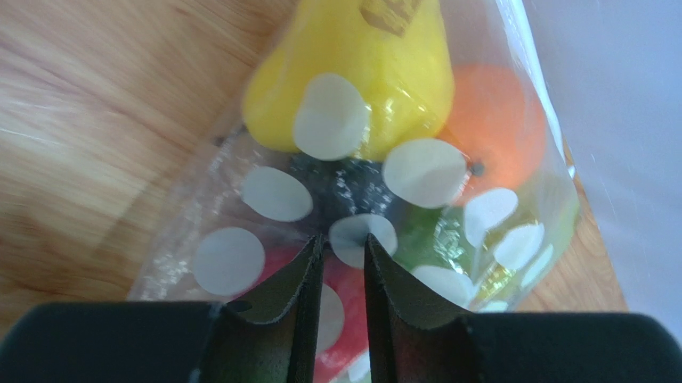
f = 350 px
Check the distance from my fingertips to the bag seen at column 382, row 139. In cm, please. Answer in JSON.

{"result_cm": 4.9}

